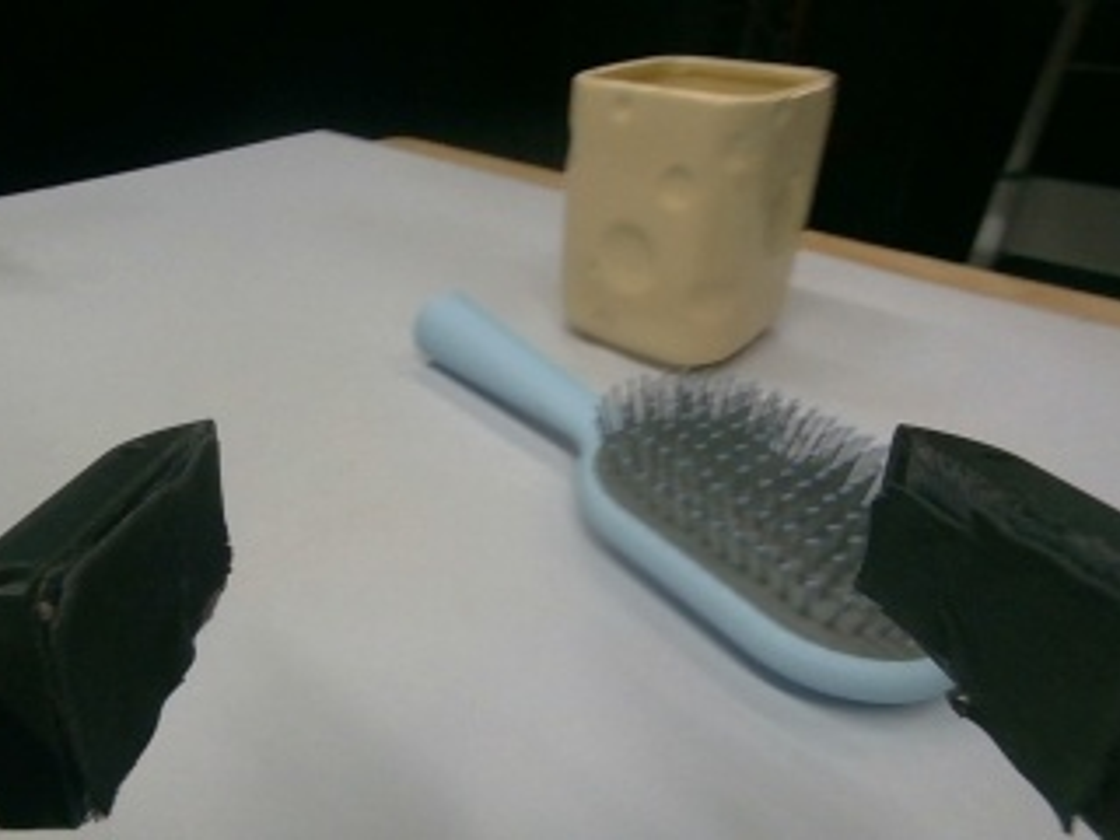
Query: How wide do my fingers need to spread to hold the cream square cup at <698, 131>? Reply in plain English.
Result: Close to 95 millimeters.
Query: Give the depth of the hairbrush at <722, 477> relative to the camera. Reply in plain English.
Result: Estimated at 216 millimeters.
